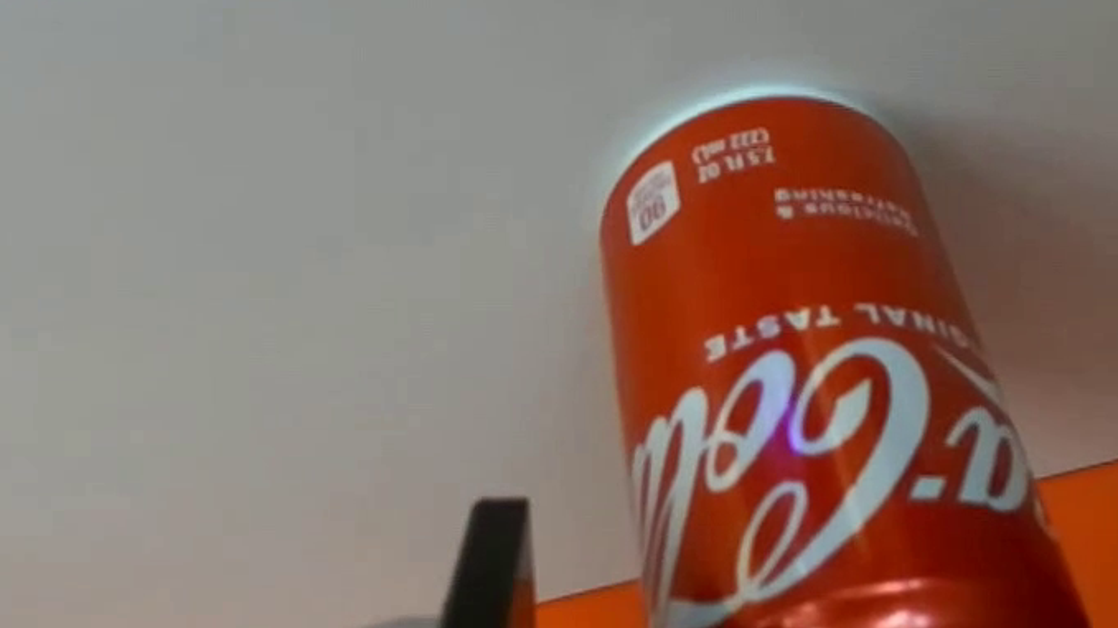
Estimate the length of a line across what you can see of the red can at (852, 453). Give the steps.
True size ≈ 5.3 cm
Endpoints: (631, 484), (1017, 430)
Apparent size = sqrt((1017 - 631)^2 + (484 - 430)^2) = 390 px
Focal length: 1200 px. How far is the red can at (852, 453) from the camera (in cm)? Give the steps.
Distance = focal length * true size / apparent size = 1200 * 5.3 / 390 = 16.3 cm
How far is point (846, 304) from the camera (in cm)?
16.5
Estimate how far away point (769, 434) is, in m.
0.155
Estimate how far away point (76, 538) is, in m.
0.272
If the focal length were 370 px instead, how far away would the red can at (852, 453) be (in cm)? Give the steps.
Distance = focal length * true size / apparent size = 370 * 5.3 / 390 = 5.0 cm
